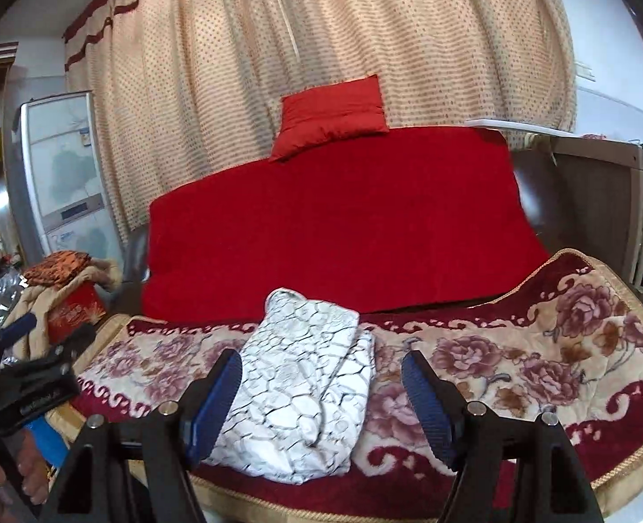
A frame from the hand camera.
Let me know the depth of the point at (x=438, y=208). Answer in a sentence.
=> From the viewpoint of this photo, the point at (x=438, y=208) is 0.703 meters away.
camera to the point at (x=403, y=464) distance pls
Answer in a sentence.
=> The z-distance from the camera to the point at (x=403, y=464) is 0.283 meters.
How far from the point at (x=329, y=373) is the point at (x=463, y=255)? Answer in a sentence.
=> The distance separating the point at (x=463, y=255) and the point at (x=329, y=373) is roughly 0.498 meters.
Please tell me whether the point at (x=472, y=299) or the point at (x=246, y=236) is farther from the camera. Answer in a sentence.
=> For the point at (x=472, y=299) versus the point at (x=246, y=236), the deeper object is the point at (x=246, y=236).
